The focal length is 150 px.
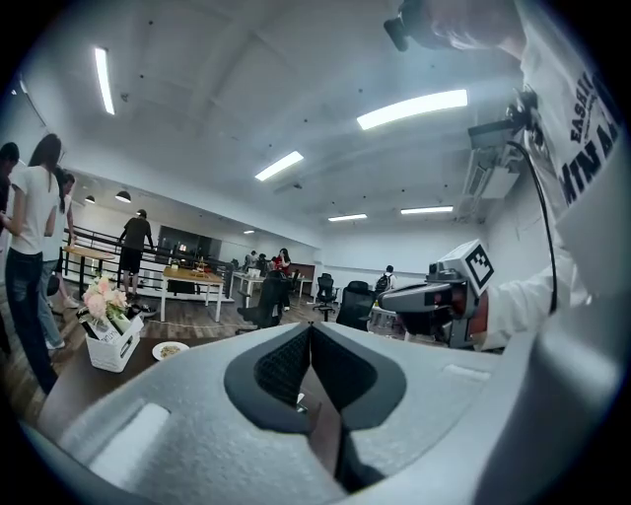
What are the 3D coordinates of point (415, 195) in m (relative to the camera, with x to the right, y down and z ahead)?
(2.693, -1.415, 3.267)

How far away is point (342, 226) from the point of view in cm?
551.7

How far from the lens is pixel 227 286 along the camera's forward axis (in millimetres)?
3638

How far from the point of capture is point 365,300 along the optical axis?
6.129 ft

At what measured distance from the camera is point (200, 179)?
2.866m

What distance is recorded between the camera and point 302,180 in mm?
3726

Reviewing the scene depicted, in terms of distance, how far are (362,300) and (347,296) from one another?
0.223 metres

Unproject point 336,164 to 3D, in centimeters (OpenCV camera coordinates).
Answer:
(55.9, -191.0, 300.2)

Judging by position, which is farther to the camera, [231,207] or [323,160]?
[231,207]

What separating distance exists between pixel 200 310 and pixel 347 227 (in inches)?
198.82

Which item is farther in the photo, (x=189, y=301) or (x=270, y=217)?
(x=270, y=217)

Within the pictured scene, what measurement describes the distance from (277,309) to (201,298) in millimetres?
2407

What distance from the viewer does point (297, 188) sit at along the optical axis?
13.490ft

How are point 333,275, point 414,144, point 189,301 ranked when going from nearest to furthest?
1. point 414,144
2. point 189,301
3. point 333,275

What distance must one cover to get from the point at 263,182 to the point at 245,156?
1025 millimetres

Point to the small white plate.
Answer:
(170,350)

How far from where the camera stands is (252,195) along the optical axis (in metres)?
3.898

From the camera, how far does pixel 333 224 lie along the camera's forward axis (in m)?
5.773
